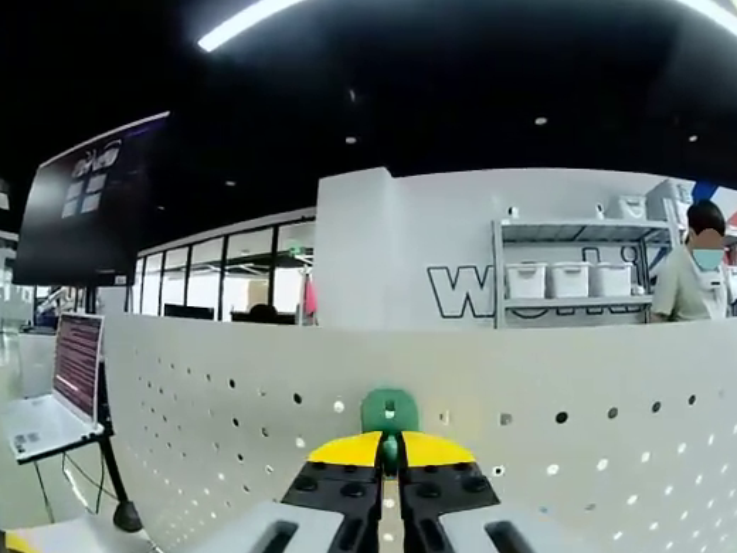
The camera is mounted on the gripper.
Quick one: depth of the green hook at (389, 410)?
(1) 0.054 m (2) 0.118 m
2
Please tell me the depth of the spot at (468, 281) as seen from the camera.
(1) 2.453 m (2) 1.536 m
1
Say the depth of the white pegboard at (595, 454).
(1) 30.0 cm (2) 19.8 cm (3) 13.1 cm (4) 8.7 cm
4
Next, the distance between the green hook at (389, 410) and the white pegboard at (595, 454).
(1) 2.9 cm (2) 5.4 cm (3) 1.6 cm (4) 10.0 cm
4
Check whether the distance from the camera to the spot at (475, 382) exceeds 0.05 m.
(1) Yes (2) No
1
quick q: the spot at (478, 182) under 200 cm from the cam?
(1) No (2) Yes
1
